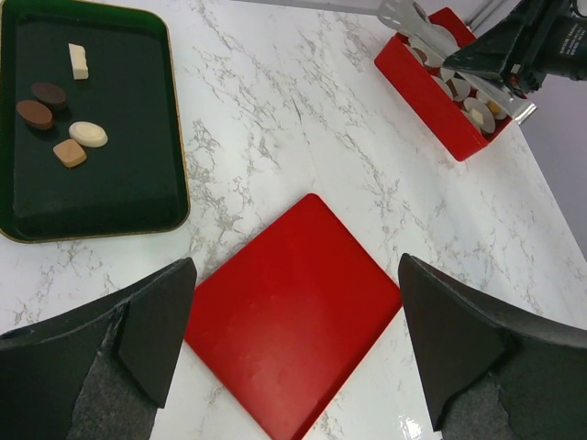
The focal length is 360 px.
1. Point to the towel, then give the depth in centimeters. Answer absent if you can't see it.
absent
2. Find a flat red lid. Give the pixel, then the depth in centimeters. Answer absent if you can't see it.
(293, 316), 43.4cm
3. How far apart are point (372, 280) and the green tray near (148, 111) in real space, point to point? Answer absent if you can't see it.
roughly 36.9cm
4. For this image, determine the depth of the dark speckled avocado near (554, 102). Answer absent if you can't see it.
absent
